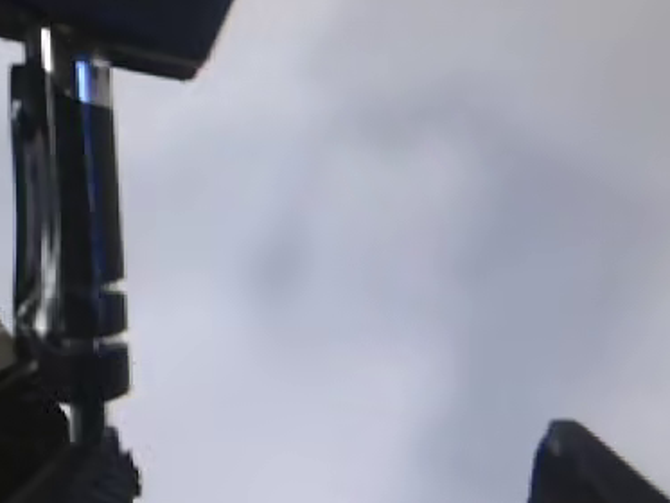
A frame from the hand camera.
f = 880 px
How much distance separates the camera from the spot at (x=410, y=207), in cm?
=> Roughly 37.0cm.
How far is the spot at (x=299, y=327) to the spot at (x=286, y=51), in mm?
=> Roughly 119mm.
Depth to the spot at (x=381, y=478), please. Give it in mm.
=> Roughly 363mm.
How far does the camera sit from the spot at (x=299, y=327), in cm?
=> Roughly 37.2cm.
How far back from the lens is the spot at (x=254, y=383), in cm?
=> Roughly 37.2cm.
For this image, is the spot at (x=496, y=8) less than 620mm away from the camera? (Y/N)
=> Y.
